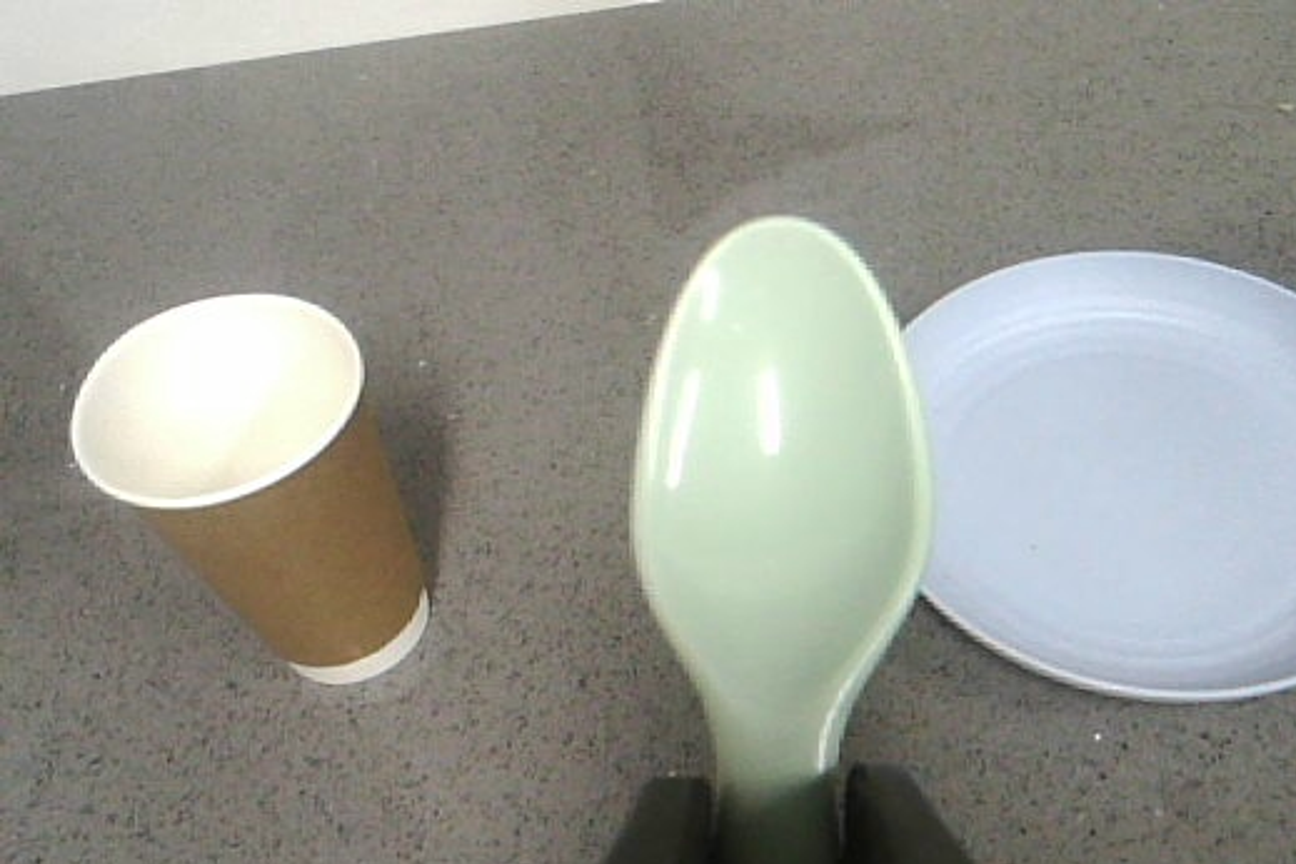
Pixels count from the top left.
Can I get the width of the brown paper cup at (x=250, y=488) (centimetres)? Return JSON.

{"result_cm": 8.0}

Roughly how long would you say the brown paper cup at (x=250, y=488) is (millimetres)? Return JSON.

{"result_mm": 137}

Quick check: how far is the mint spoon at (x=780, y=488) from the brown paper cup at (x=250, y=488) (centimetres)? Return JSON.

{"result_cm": 27.6}

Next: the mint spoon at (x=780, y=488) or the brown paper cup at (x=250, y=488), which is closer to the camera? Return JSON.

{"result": "mint spoon"}

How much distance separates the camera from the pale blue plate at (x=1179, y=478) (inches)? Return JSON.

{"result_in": 19.5}

